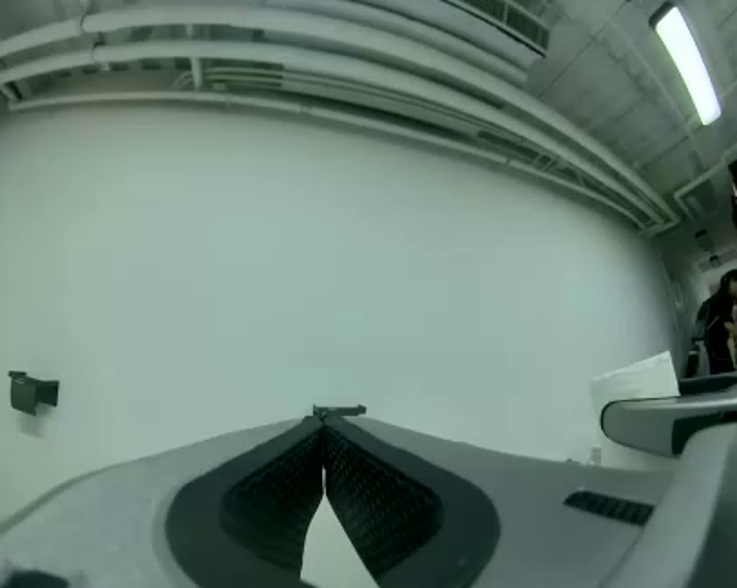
Determine whether the surface at (344, 49) is located at a distance greater than 200 cm from the camera. Return a boolean.

false

Determine whether the surface at (449, 225) is located at a distance greater than 200 cm from the camera. Return a boolean.

false

Determine whether the surface at (60, 198) is located at a distance greater than 29 cm from the camera. Return a boolean.

true

Determine whether the surface at (158, 299) is located at a distance greater than 40 cm from the camera. Return a boolean.

true

Determine whether the surface at (500, 203) is located at a distance greater than 400 cm from the camera. Return a boolean.

false

